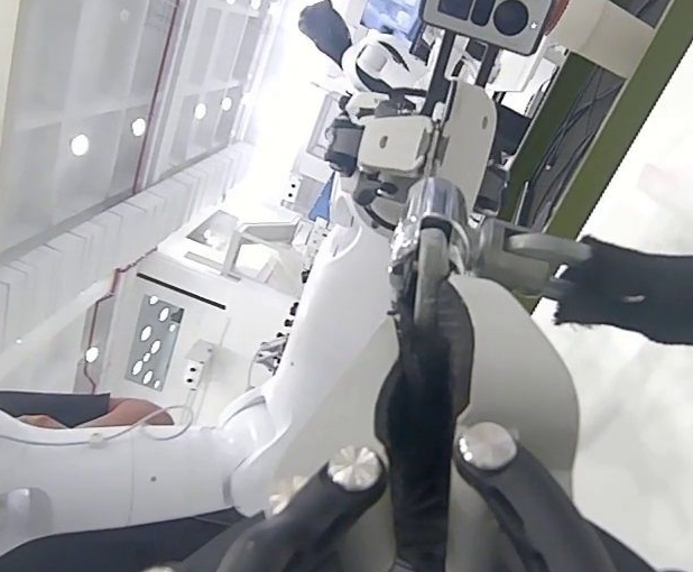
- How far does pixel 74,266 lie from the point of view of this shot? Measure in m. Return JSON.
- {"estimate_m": 6.59}
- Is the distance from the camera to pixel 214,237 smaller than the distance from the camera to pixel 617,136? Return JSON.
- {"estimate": false}
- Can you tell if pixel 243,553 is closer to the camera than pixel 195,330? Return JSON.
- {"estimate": true}
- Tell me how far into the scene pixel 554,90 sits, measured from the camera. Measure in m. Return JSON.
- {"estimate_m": 0.95}
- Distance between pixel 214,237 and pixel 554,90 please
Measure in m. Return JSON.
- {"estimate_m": 6.90}
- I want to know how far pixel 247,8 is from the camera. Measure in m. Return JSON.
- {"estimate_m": 7.16}
